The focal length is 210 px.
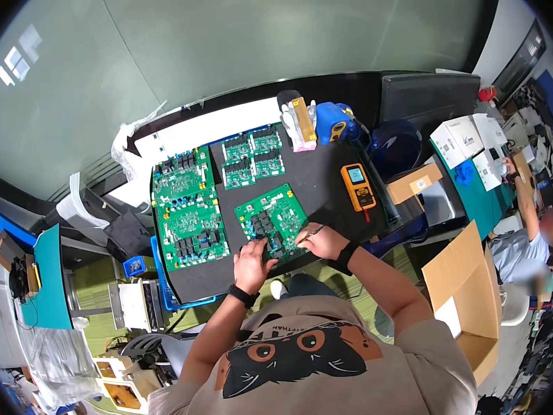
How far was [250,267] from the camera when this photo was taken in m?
0.46

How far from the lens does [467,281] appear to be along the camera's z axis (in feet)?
1.77

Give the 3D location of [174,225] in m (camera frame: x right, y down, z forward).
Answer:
(-0.303, 0.051, 0.576)

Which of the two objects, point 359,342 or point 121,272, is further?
point 121,272

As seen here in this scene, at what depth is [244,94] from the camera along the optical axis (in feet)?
2.83

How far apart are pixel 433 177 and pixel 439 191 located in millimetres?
386

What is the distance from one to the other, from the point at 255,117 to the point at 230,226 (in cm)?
56.7

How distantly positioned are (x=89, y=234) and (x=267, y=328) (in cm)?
141.9

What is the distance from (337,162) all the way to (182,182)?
1.566ft

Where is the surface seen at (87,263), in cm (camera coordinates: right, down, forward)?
(-156.5, 45.8, 118.4)

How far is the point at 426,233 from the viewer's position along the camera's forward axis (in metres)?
1.02

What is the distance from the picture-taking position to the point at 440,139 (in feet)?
2.48

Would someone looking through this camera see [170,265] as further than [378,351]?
Yes

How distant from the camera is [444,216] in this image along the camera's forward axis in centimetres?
94.4

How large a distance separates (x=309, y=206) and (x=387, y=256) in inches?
38.18

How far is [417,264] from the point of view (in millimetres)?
1459

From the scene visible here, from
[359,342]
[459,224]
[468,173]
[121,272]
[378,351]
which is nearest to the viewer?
[378,351]

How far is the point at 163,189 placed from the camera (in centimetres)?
57.3

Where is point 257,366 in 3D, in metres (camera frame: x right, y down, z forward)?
(-0.024, 0.198, 0.209)

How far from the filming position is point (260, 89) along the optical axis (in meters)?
0.89

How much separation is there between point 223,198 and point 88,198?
3.250 ft

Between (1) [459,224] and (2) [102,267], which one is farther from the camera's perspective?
(1) [459,224]

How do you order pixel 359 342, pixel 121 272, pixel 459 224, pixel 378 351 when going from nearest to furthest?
pixel 378 351
pixel 359 342
pixel 121 272
pixel 459 224
